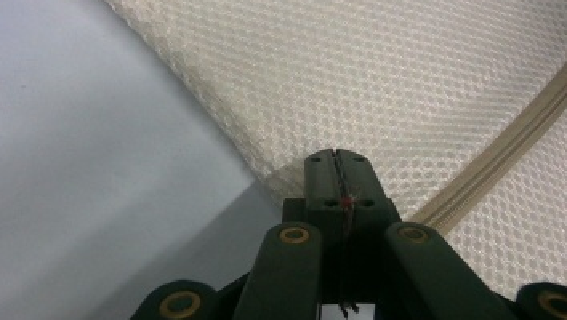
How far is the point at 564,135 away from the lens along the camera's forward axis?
0.139 m

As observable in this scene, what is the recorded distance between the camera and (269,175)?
0.354ft

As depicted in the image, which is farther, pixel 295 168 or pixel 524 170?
pixel 524 170

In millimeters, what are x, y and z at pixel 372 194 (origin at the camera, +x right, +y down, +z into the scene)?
(21, 8, 79)

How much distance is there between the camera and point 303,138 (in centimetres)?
11.4

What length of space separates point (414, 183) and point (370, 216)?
0.162ft

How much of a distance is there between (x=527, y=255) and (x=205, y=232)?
0.361 ft

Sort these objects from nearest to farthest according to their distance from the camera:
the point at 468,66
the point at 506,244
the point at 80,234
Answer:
1. the point at 80,234
2. the point at 506,244
3. the point at 468,66

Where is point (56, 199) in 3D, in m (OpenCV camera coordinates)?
(-0.061, 0.011, 0.096)

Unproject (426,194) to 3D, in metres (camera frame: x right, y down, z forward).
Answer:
(0.048, 0.012, 0.114)

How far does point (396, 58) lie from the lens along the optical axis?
13.1 cm

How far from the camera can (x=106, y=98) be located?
0.107m

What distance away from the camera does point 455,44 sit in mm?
141

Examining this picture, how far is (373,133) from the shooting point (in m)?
0.120

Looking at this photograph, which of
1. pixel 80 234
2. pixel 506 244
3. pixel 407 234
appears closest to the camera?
pixel 407 234

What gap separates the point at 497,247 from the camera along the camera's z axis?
114 millimetres

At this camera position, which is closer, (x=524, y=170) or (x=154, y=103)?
(x=154, y=103)

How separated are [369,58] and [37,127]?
10.8 centimetres

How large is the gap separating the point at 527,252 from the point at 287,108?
9.9 centimetres

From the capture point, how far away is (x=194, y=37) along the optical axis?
115 mm

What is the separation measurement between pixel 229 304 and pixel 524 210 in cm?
11.8

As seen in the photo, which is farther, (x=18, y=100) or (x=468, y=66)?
(x=468, y=66)

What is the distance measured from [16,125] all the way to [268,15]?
0.084m
